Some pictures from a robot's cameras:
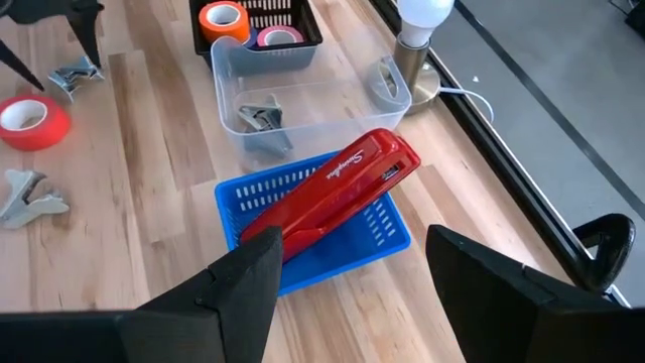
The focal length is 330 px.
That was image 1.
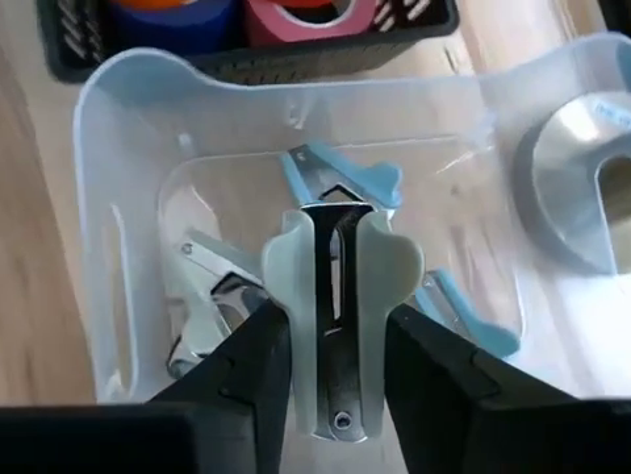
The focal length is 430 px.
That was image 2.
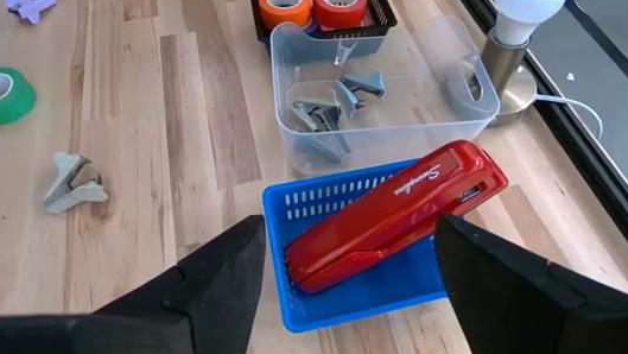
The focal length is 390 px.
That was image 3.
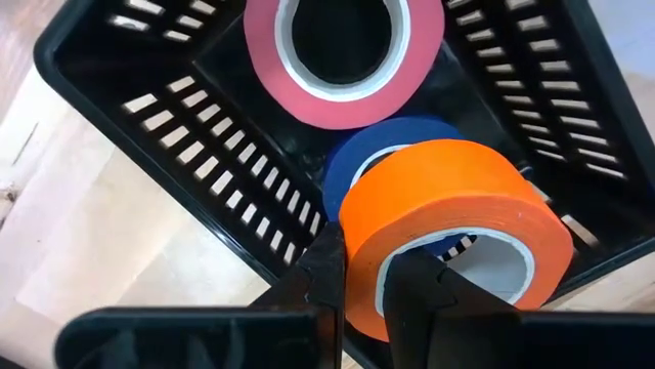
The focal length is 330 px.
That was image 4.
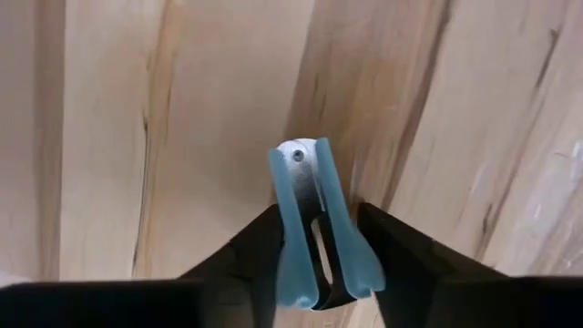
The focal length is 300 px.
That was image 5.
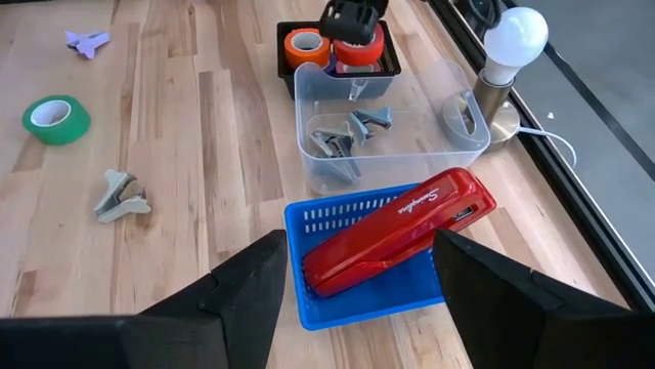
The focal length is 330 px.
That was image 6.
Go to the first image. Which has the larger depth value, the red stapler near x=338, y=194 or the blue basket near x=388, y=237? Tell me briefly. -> Farther: the blue basket
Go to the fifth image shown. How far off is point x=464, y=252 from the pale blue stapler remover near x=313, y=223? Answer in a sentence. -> It's about 6.2 cm.
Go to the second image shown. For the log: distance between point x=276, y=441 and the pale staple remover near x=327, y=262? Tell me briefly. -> Best guess: 3.7 cm.
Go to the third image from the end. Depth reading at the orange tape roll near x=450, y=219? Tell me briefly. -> Maybe 7.7 cm.
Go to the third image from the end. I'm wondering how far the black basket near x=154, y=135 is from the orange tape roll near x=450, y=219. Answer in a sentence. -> I get 8.7 cm.
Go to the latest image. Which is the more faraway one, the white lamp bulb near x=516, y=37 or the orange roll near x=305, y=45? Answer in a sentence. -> The farther one is the orange roll.
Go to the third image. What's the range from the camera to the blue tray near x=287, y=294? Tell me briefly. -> Maybe 28.0 cm.
